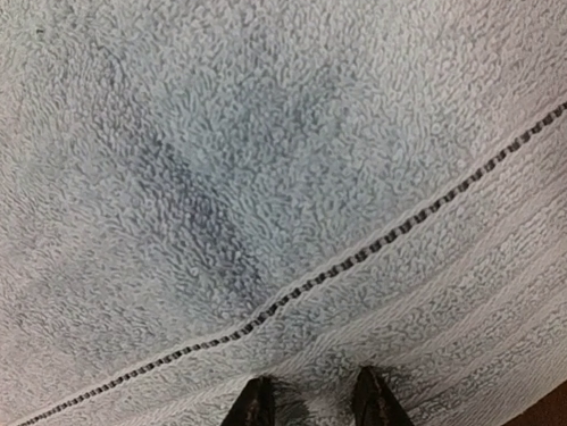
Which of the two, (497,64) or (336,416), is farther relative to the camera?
(336,416)

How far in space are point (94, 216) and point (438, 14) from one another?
0.298 ft

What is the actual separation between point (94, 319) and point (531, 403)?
129 millimetres

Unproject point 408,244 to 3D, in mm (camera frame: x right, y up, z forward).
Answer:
(27, -7, 80)

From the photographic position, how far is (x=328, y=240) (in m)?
0.082

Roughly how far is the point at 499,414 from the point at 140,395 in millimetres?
105

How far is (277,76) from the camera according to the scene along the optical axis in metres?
0.075

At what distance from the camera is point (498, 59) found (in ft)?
0.221

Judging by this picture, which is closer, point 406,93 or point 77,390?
point 406,93

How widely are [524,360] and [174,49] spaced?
0.117 meters

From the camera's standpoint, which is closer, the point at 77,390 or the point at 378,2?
the point at 378,2

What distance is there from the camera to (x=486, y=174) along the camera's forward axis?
0.074 metres

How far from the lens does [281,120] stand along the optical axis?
77mm

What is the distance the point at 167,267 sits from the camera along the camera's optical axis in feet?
0.289

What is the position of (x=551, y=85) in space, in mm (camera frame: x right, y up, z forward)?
(59, 27, 67)

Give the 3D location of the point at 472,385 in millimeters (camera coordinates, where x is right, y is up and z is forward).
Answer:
(49, -47, 87)

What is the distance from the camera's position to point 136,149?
0.082 m

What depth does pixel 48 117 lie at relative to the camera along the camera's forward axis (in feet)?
0.272

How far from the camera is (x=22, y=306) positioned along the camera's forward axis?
9.8cm

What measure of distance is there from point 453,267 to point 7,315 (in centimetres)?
13.1

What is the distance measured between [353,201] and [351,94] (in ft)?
0.072
